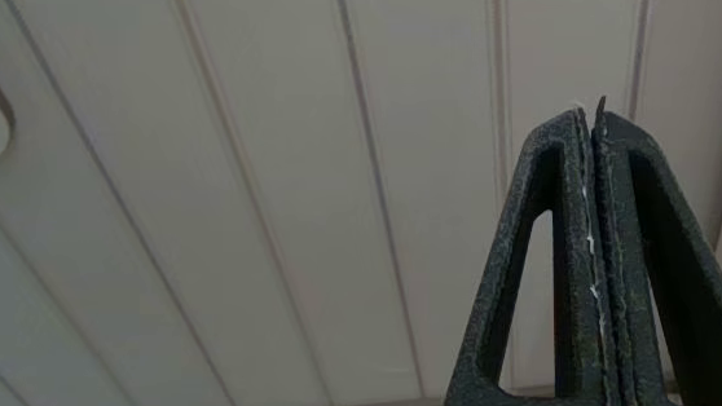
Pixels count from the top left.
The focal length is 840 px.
Pixel (21,376): less than 53 inches from camera?
Answer:
Yes
What's nearer the camera in this picture, pixel (450,220) or pixel (131,92)?
Answer:
Pixel (131,92)
Pixel (13,31) is how far from the camera? No need to be exact.
Answer:
27 inches
Which is further off, pixel (48,383) or pixel (196,192)?
Answer:
Pixel (48,383)
What distance separates pixel (108,193) from the camera? No need to be exact.
Answer:
33 inches
